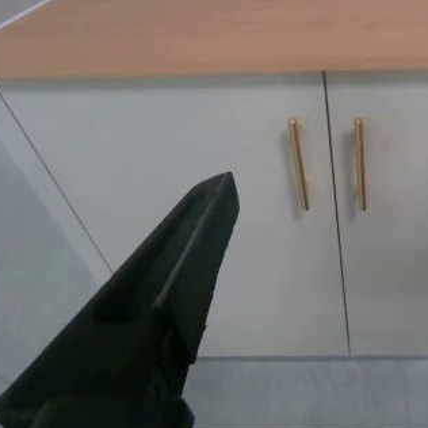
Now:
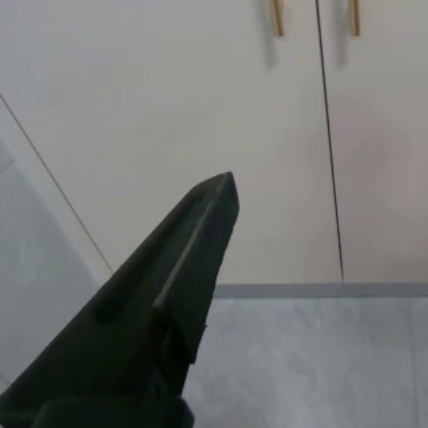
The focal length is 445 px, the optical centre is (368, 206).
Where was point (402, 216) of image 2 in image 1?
[399, 310]
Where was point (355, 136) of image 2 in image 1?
[361, 261]
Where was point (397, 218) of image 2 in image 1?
[394, 312]
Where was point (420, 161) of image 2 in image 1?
[412, 277]
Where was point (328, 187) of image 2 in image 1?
[339, 293]
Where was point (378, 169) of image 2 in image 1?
[379, 282]
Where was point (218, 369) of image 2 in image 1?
[245, 424]
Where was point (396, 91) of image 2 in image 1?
[393, 235]
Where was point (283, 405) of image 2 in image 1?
out of view
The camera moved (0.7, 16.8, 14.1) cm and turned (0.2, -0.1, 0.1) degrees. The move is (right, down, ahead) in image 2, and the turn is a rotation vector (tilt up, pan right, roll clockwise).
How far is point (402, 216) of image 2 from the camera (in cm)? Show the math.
Same point in image 1: (399, 310)
Lens distortion: small
Corrected for the turn = (399, 310) rotated by (-0.2, 0.1, -0.1) degrees = (400, 312)
Shift in y = 312 − 216 = 96 px
Pixels from centre = 312 − 206 = 106 px
Depth = (focal length × move down − pixels from centre × move ahead) ÷ shift = (445 × 16.8 − 106 × 14.1) ÷ 96 = (7476 − 1494.6) ÷ 96 = 5981.4 ÷ 96 = 62.3 cm
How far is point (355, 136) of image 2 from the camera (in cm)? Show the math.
Same point in image 1: (361, 261)
Lens distortion: small
Corrected for the turn = (361, 261) rotated by (-0.2, 0.1, -0.1) degrees = (362, 263)
Shift in y = 263 − 136 = 127 px
Pixels from centre = 263 − 206 = 57 px
Depth = (focal length × move down − pixels from centre × move ahead) ÷ shift = (445 × 16.8 − 57 × 14.1) ÷ 127 = (7476 − 803.7) ÷ 127 = 6672.3 ÷ 127 = 52.5 cm
